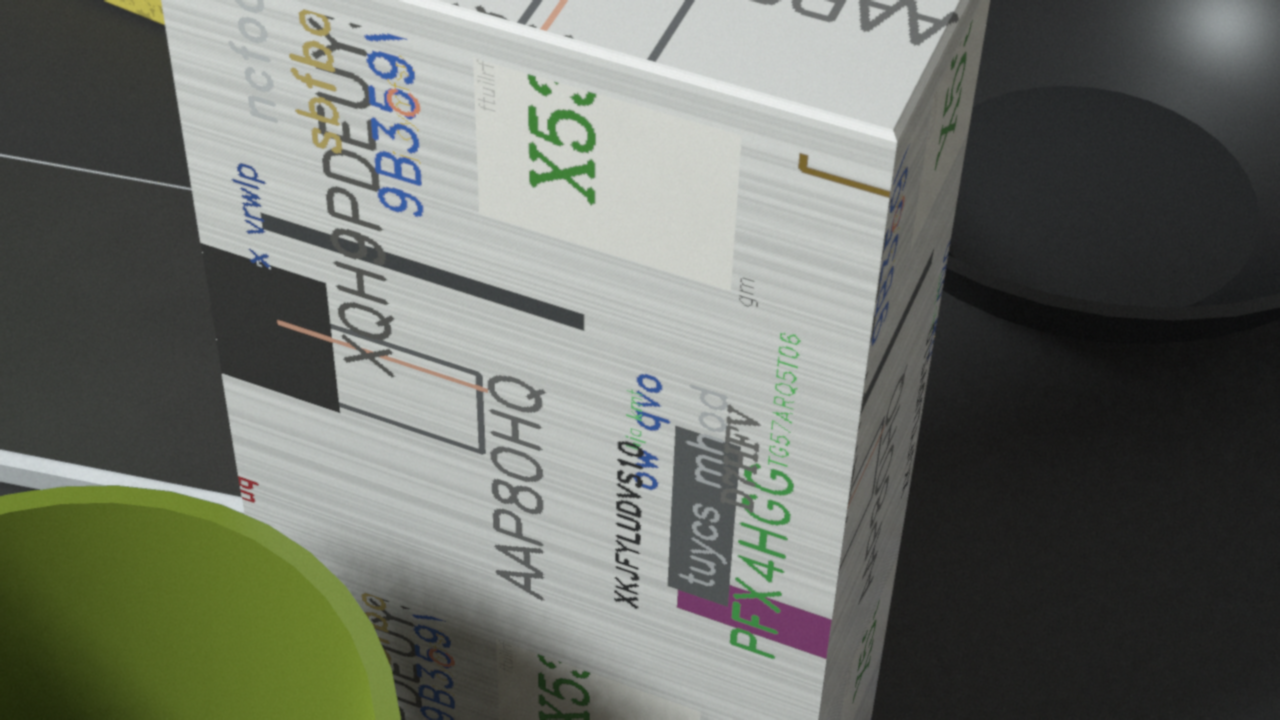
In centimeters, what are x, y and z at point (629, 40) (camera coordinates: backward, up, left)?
(-25.3, 3.4, 0.1)

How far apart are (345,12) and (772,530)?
3.37 inches

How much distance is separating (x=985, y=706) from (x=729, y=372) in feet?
0.451

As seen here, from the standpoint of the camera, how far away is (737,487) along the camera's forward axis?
29.3cm

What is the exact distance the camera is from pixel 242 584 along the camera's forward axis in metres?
0.308

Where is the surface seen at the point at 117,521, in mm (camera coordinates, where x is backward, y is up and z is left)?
(-307, -21, 69)

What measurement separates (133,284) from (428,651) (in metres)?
0.131

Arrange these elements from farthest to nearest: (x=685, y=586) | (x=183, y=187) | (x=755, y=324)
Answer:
(x=183, y=187) > (x=685, y=586) > (x=755, y=324)

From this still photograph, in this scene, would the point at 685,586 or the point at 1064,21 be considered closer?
the point at 685,586

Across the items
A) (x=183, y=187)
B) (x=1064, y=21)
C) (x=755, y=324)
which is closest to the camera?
(x=755, y=324)

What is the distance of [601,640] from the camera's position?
0.329m

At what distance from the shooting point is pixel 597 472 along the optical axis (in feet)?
0.992

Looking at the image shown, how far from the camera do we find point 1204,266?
18.18 inches

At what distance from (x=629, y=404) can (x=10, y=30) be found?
10.59 inches

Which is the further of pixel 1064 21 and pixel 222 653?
pixel 1064 21

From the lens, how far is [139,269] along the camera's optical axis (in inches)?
17.68

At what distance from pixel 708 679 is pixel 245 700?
64 mm

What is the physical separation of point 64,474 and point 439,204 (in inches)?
6.41

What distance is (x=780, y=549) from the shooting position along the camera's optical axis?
11.76 inches

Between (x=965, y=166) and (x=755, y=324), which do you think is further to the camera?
(x=965, y=166)

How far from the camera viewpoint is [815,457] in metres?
0.283

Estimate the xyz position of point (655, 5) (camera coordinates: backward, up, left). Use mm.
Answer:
(-257, 39, -2)

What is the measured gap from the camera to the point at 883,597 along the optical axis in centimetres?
34.9
